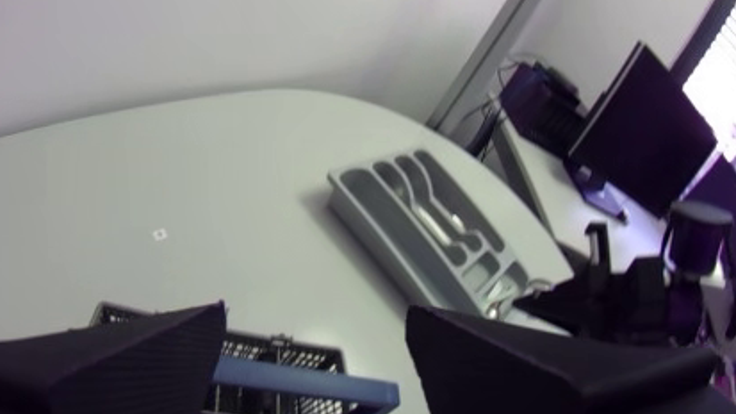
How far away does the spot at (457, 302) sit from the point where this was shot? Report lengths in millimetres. That's 617 mm.
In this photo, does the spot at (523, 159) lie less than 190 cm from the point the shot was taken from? Yes
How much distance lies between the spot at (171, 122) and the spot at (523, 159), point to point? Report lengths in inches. Best guess: 40.5 in.
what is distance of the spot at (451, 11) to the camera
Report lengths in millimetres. Looks like 1104 mm.
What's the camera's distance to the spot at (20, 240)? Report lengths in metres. Estimated at 0.351 m.
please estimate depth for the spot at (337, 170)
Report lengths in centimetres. Roughly 62.7 cm from the viewpoint.
